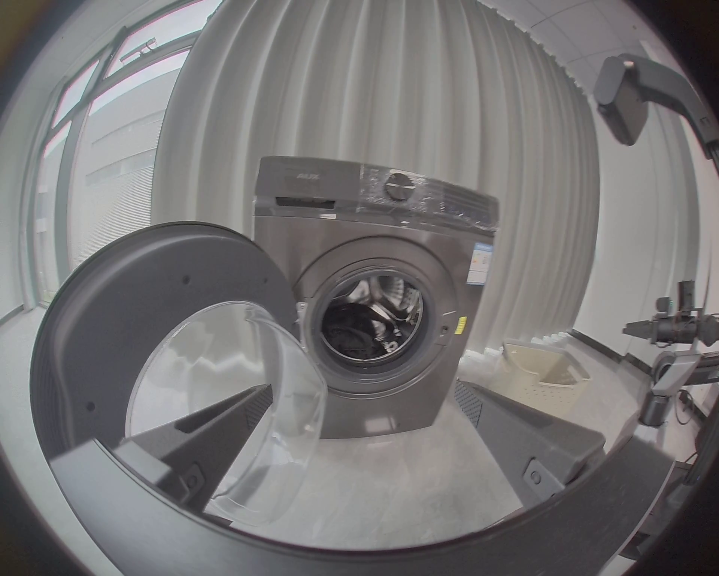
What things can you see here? Washing machine, open door, curtain, window, basket, gripper fingers, robotic-looking equipment
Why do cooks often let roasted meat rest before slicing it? Resting helps the meat hold on to its juices when it is cut.
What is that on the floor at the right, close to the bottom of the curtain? A cream-coloured plastic basket
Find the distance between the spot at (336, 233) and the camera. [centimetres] Approx. 38.7 cm
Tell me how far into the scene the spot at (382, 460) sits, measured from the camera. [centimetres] Approx. 52.2 cm
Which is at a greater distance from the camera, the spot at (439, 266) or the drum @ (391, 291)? The drum @ (391, 291)
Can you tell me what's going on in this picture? A fisheye view from between two gripper fingers shows a dark grey front-loading washing machine with its door open, standing in front of a pale curtain.
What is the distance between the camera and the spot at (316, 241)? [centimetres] Approx. 38.7 cm
